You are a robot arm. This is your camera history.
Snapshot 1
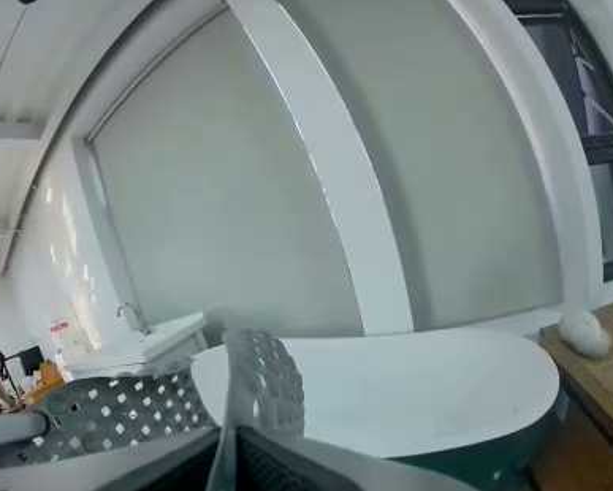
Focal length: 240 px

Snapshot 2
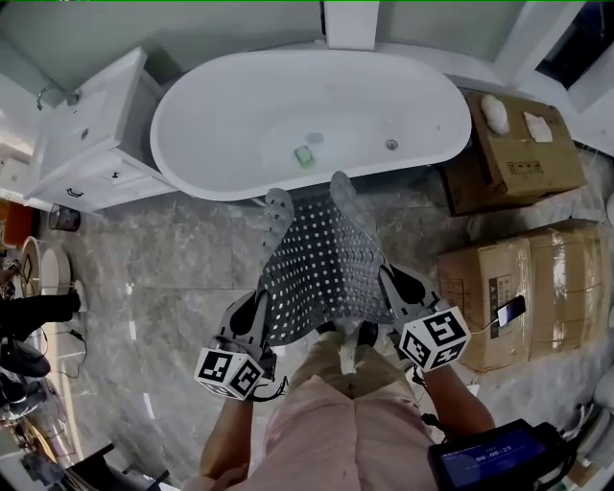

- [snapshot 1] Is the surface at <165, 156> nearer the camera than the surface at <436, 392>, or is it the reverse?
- The surface at <436, 392> is closer.
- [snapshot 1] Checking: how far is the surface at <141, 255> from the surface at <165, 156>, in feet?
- Estimated: 2.4 feet.
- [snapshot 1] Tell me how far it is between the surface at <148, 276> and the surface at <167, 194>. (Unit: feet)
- Straight line: 2.0 feet.
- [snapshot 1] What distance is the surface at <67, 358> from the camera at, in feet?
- Looks like 4.4 feet.
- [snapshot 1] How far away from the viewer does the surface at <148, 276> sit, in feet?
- Its depth is about 4.8 feet.
